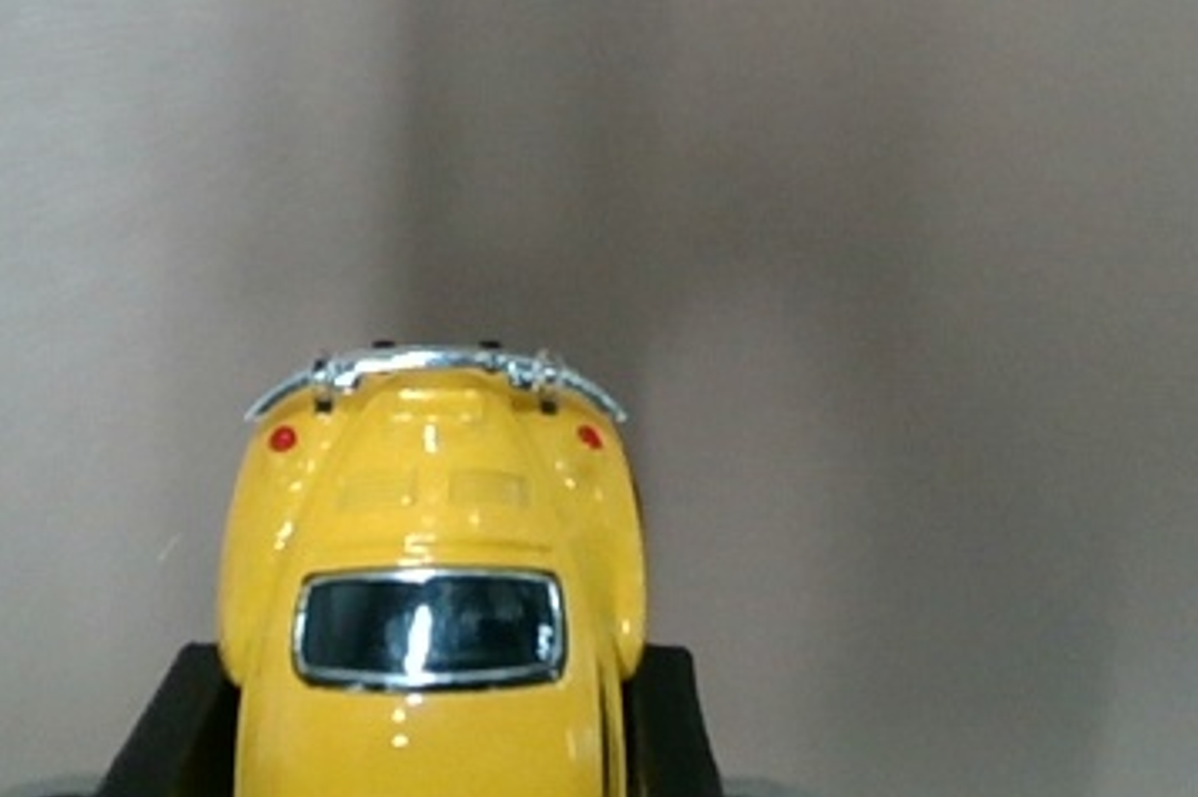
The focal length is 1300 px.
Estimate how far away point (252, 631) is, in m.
0.127
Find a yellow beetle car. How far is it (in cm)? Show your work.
Pixel: (430, 570)
Endpoints: (235, 681), (620, 681)
Apparent size = 620 - 235 = 385 px
True size ≈ 3.7 cm
Distance = focal length × true size / apparent size = 1300 × 3.7 / 385 = 12.5 cm
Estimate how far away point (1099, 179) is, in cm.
26.0
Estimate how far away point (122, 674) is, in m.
0.247
